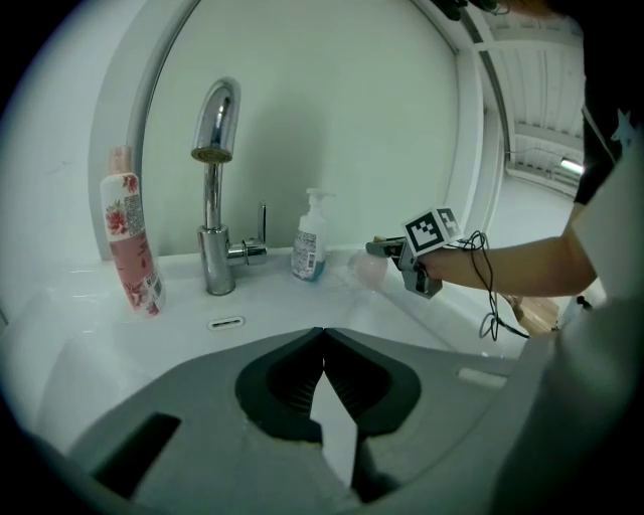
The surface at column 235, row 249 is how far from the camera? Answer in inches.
8.7 in
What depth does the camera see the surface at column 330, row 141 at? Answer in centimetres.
36.6 cm
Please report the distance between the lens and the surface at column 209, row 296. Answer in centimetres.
21.2 cm
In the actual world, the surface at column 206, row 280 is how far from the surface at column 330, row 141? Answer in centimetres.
44.5 cm
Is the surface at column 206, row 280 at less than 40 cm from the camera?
yes
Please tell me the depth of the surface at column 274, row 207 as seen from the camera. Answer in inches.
14.9 in
